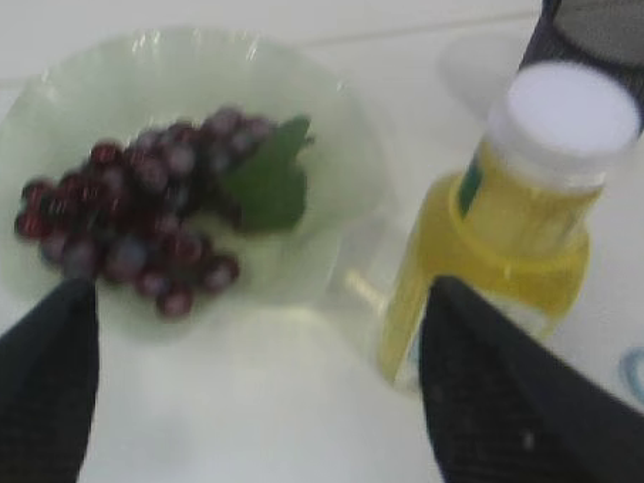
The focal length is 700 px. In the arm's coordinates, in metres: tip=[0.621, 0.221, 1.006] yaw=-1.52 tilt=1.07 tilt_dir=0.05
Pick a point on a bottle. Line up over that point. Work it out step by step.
Bottle: at (499, 225)
Going straight down, the gripper lands: below the picture
Offset right in the picture ≈ 0.084 m
Offset up in the picture ≈ 0.082 m
Picture right, in the arm's axes = (cos(yaw), sin(yaw)) = (cos(-1.52), sin(-1.52)) = (0.051, -0.999)
Picture up, in the arm's axes = (-sin(yaw), cos(yaw)) = (0.999, 0.051)
Move = offset right × picture right + offset up × picture up = 0.084 × (0.051, -0.999) + 0.082 × (0.999, 0.051) = (0.086, -0.080) m
New position = tip + move = (0.621, 0.221) + (0.086, -0.080) = (0.707, 0.141) m
Length of the move = √(0.086² + (-0.080)²) = 0.117 m
Lined up to begin with (within 0.02 m)? 0.117 ≥ 0.02, so no
